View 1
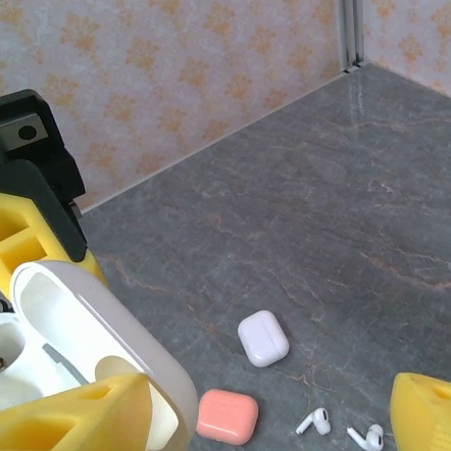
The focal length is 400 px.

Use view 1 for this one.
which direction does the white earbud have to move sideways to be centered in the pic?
left
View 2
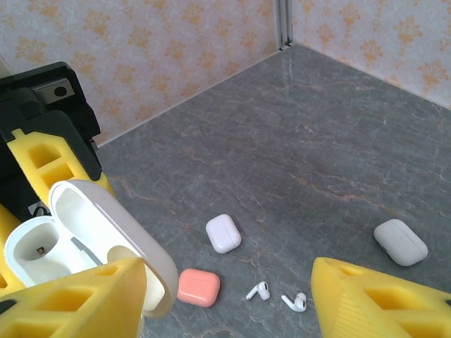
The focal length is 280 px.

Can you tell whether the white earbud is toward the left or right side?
right
